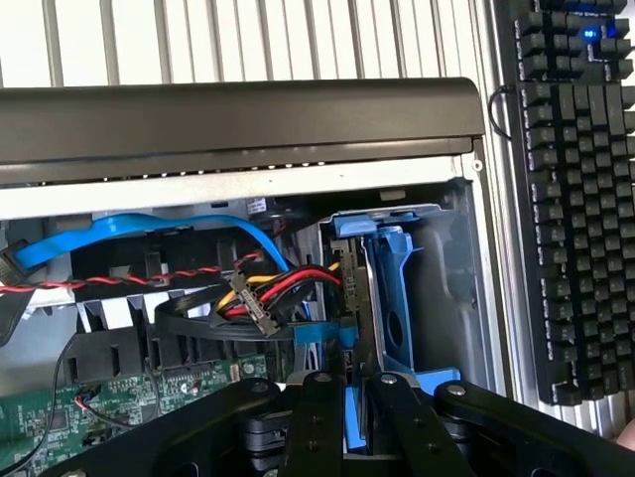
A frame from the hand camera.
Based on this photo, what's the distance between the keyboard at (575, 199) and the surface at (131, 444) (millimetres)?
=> 387 mm.
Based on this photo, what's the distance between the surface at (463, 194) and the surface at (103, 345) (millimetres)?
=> 198 mm.
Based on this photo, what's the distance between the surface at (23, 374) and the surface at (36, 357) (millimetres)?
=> 14 mm.
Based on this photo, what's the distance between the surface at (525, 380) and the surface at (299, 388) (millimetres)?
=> 344 mm.
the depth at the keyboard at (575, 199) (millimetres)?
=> 345 mm.
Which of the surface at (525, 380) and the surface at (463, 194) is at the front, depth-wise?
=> The surface at (463, 194).
